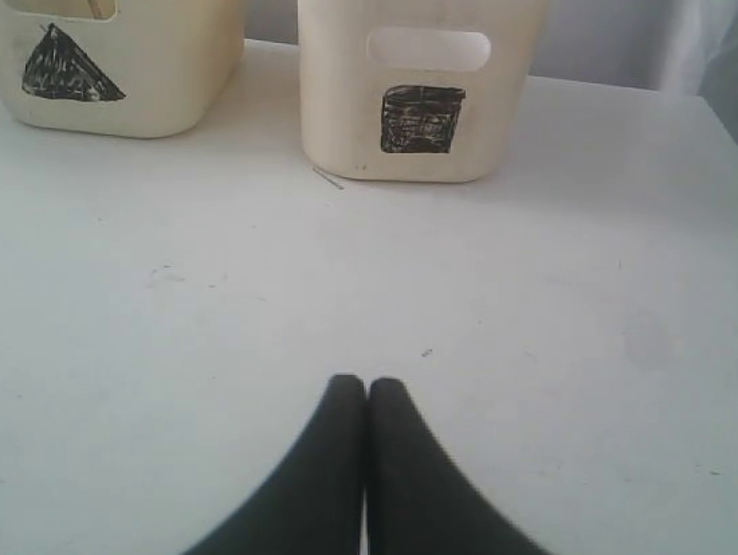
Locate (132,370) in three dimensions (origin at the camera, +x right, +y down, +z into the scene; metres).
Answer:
(-0.122, 0.048, 0.345)

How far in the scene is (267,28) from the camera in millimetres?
752

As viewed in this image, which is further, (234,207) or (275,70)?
(275,70)

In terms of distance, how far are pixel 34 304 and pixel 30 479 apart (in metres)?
0.12

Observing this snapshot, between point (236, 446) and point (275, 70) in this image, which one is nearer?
point (236, 446)

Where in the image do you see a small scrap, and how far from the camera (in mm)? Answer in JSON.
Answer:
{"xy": [329, 180], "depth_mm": 502}

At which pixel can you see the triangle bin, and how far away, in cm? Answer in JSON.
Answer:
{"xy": [113, 45], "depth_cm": 47.3}

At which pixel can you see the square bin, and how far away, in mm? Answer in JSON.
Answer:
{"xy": [423, 82], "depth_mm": 438}

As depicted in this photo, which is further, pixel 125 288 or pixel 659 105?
pixel 659 105

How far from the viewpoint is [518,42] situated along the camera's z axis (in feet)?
1.42

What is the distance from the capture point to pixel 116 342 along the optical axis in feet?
1.18

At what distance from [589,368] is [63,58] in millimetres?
423

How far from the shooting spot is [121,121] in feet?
1.72

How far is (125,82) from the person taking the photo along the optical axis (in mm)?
496

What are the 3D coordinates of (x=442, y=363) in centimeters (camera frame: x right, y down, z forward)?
(3.9, 4.6, 36.0)

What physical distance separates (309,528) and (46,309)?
0.35 m

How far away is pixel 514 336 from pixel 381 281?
0.286ft

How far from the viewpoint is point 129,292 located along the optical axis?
0.39 m

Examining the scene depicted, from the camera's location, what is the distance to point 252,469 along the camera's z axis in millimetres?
304

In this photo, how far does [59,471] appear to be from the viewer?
0.30m
